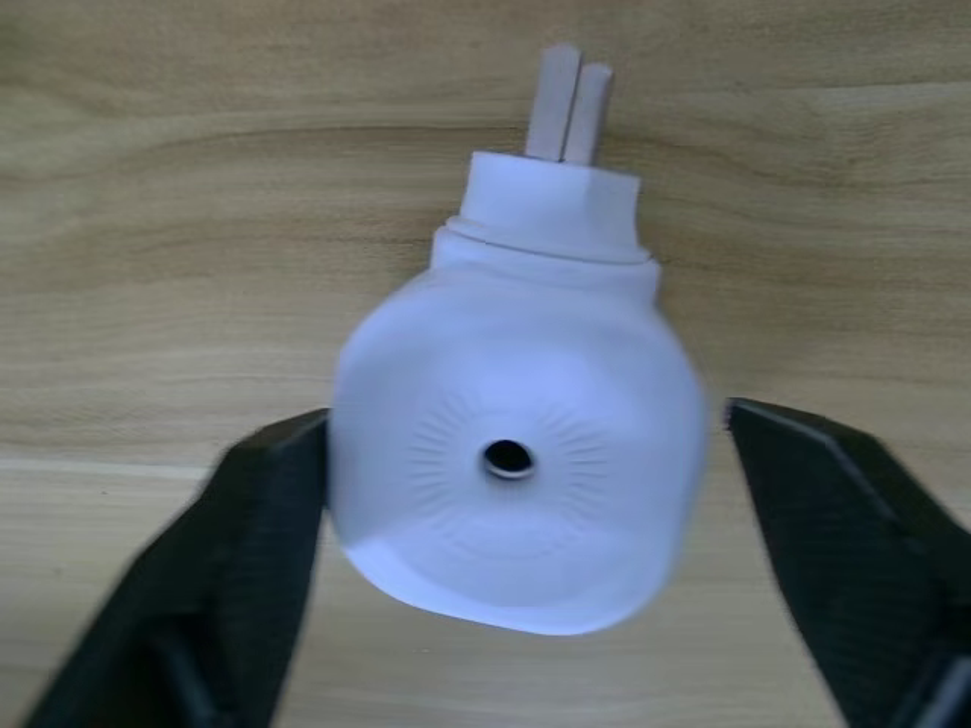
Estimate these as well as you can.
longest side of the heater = 3.5 inches.
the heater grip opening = 1.8 inches.
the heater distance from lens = 3.5 inches.
